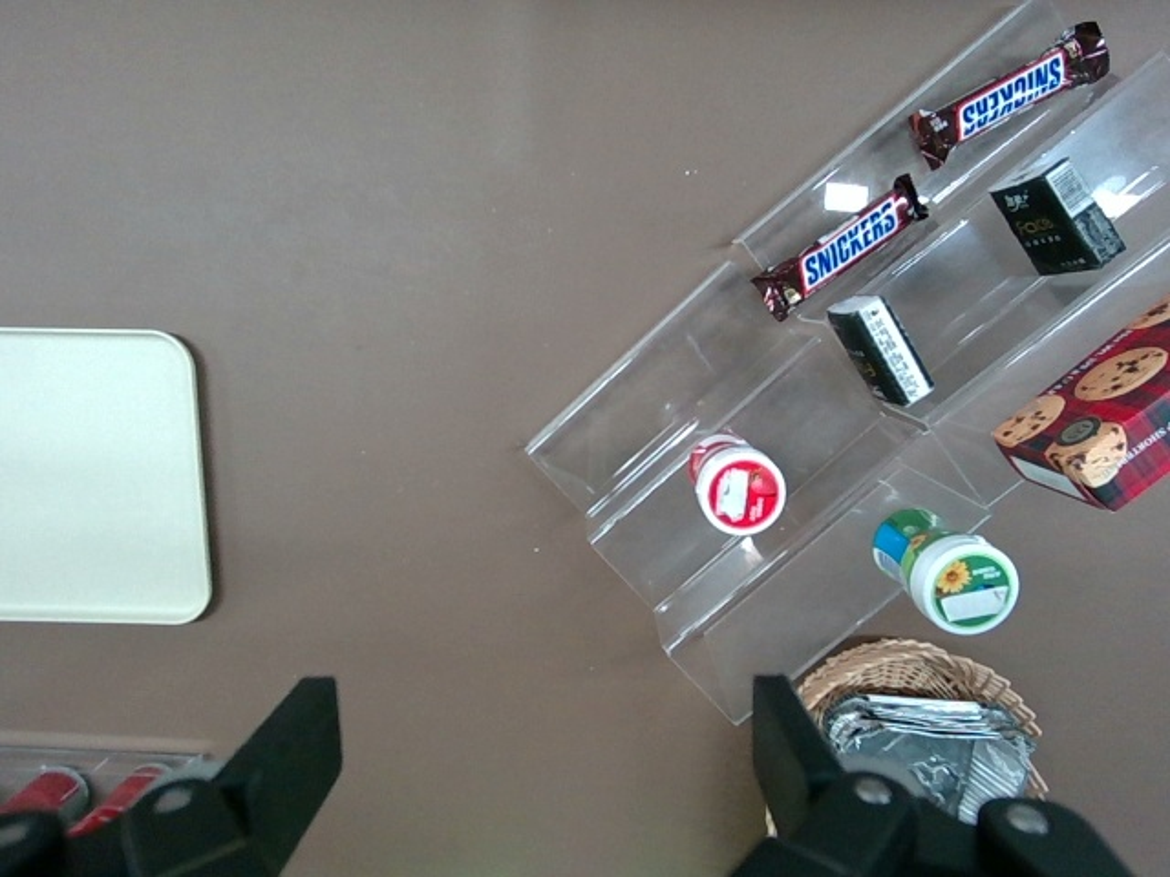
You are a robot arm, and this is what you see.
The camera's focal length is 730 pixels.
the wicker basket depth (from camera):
0.622m.
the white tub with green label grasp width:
0.047m.
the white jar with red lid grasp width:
0.047m.
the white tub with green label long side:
0.081m.
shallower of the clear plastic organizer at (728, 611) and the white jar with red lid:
The white jar with red lid.
